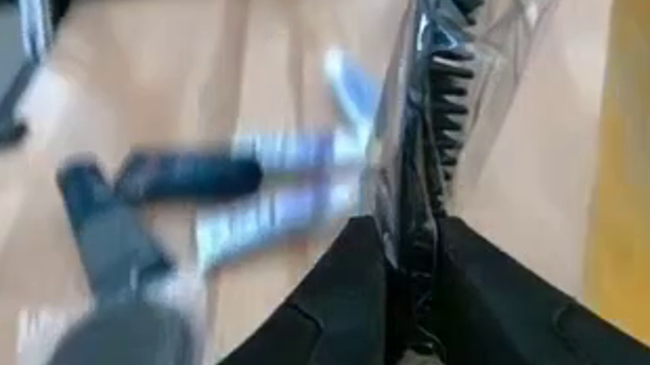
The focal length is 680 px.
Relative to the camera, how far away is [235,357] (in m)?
0.07

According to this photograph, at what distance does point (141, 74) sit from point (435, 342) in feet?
1.62

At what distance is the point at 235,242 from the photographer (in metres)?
0.38

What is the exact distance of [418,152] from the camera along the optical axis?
0.09m

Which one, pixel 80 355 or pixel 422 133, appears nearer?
pixel 422 133

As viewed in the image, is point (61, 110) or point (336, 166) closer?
point (336, 166)

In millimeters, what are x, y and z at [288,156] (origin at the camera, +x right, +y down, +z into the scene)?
(-23, -17, 419)

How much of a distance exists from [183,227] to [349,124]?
0.13 m

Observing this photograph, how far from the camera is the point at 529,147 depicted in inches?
16.37

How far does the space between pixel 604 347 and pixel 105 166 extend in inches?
17.23

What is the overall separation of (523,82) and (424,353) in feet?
1.31

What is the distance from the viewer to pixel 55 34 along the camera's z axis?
0.63 m

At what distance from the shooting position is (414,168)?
9.1 centimetres

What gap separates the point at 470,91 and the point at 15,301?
360 mm

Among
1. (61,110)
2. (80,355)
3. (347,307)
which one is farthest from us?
(61,110)

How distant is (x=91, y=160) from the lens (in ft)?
1.40

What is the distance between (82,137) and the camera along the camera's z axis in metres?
0.49

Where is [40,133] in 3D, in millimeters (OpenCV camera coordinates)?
(-212, -37, 507)

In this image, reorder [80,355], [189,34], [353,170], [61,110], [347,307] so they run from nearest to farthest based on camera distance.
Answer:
[347,307] → [80,355] → [353,170] → [61,110] → [189,34]

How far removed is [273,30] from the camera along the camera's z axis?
57.0 cm

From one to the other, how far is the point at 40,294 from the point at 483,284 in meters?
0.36

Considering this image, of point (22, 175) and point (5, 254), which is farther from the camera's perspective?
point (22, 175)

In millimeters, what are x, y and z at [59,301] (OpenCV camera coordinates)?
(-146, 65, 381)
